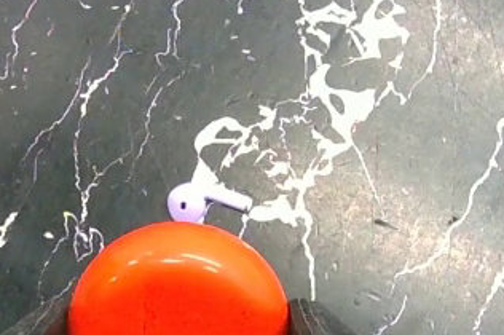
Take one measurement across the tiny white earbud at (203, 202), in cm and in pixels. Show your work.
True size ≈ 3.4 cm
Endpoints: (168, 202), (252, 202)
Size in pixels = 252 − 168 = 84 px
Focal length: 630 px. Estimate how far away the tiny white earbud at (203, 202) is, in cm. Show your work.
Depth = focal length × true size ÷ size in pixels = 630 × 3.4 ÷ 84 = 25.5 cm
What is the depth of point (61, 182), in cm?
26.2
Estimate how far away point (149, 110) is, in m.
0.260
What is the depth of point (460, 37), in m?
0.248
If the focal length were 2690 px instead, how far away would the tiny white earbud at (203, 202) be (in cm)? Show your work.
Depth = focal length × true size ÷ size in pixels = 2690 × 3.4 ÷ 84 = 108.9 cm
